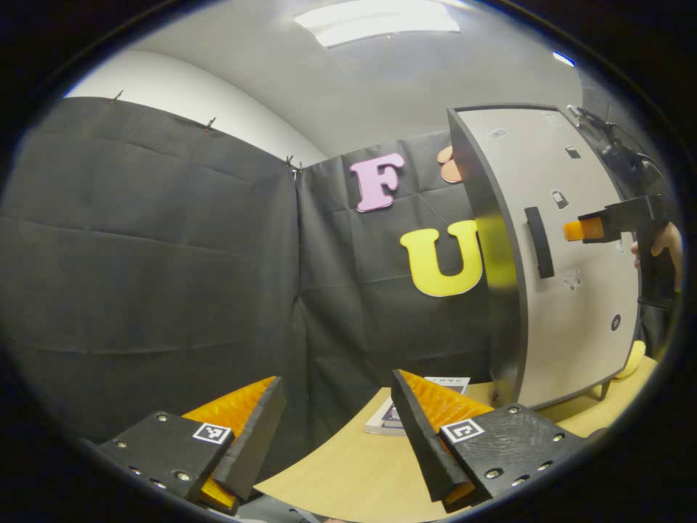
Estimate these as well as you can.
[request] What's the distance from my viewpoint to the spot at pixel x=327, y=243, in inches? Digits only.
[reply] 43.0
[request] In this picture, how far from the camera is the spot at pixel x=168, y=154, in inches? Digits only.
[reply] 22.5
[request] Which is closer to where the photo was taken from, the spot at pixel x=348, y=157 or the spot at pixel x=426, y=177?
[reply] spot at pixel x=426, y=177
[request] Do you think the spot at pixel x=409, y=282 or the spot at pixel x=319, y=171 is closer to the camera?
[reply] spot at pixel x=409, y=282
[request] How far away does the spot at pixel x=304, y=310 sit from the point where this was shot, in inches? Digits only.
[reply] 41.1
